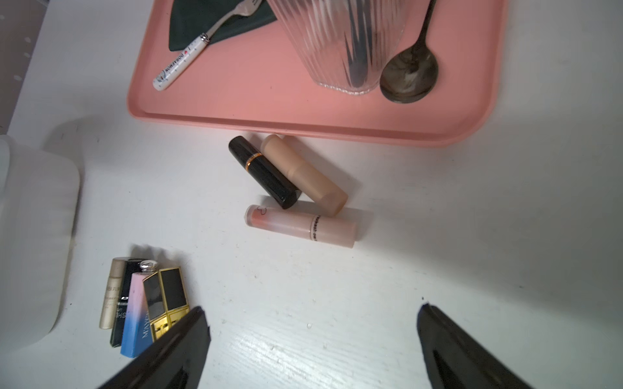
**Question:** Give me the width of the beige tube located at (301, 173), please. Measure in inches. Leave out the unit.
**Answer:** 0.8

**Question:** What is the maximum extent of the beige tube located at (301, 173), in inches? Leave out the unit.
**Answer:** 3.4

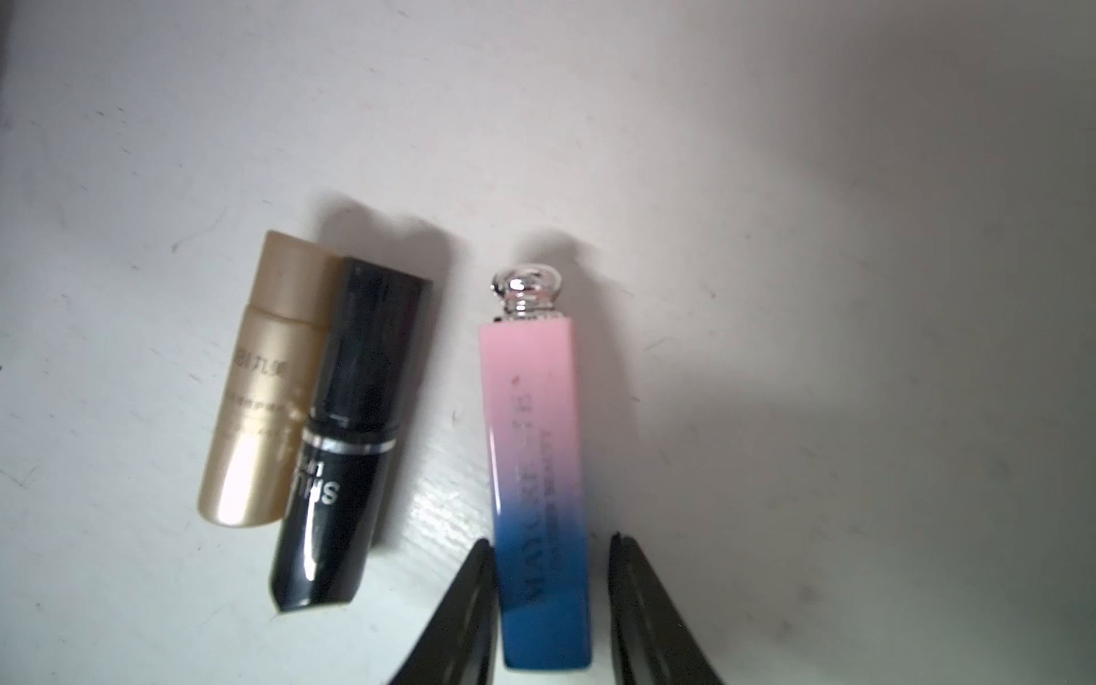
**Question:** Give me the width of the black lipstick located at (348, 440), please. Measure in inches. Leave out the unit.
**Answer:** 0.8

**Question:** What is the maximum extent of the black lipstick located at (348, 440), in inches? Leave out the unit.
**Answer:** 2.9

